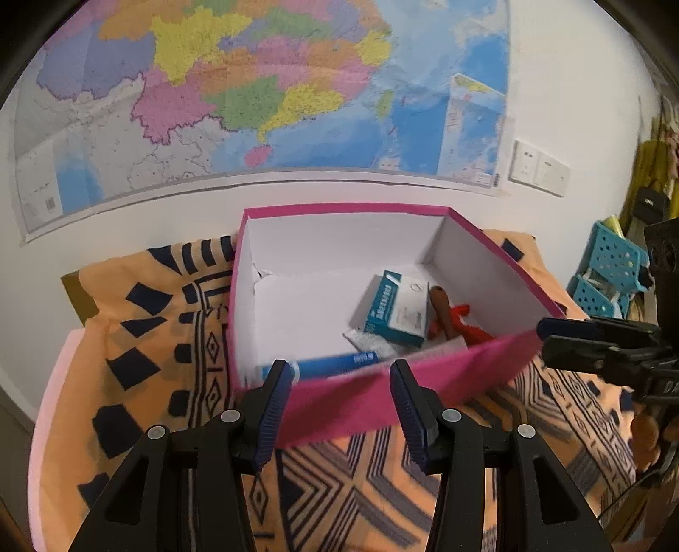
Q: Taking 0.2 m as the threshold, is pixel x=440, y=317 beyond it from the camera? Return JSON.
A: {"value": true}
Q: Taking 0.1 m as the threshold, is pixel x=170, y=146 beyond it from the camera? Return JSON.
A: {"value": true}
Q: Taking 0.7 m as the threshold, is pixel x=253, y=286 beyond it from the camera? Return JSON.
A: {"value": false}
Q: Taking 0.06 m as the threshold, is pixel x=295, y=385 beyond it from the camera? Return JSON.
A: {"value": true}
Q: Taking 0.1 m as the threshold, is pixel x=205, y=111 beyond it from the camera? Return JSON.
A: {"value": true}
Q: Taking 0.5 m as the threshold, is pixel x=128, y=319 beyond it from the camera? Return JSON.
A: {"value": false}
